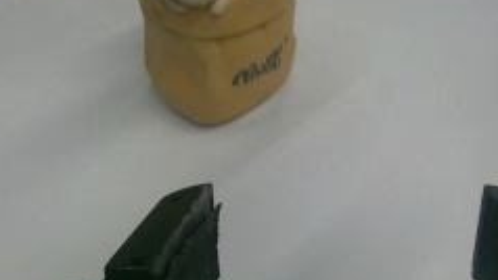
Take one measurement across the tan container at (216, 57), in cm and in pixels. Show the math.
True size ~ 7.4 cm
Opposite edges: (145, 39), (290, 23)
Apparent size = sqrt((290 - 145)**2 + (39 - 23)**2) = 146 px
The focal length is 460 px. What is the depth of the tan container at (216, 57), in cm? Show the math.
Depth = focal length * true size / apparent size = 460 * 7.4 / 146 = 23.3 cm
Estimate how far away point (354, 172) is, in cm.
24.8
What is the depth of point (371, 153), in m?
0.255
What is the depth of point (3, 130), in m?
0.242
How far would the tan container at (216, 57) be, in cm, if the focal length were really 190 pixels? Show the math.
Depth = focal length * true size / apparent size = 190 * 7.4 / 146 = 9.6 cm
